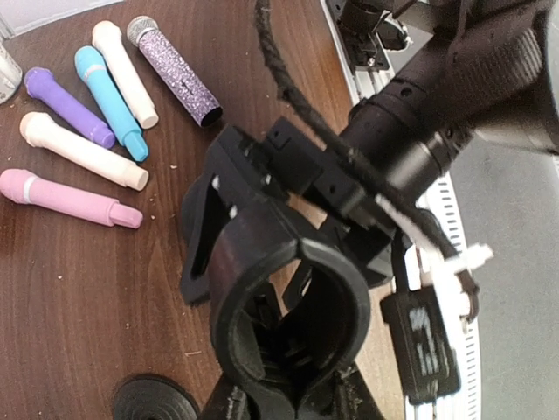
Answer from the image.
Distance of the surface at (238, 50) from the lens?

Approximately 395 millimetres.

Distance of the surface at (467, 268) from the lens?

Approximately 103 millimetres.

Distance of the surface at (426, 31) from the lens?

Approximately 139 millimetres.

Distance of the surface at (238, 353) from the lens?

Approximately 73 millimetres.

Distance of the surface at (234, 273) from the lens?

Approximately 68 millimetres.

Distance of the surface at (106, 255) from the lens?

Approximately 305 millimetres.

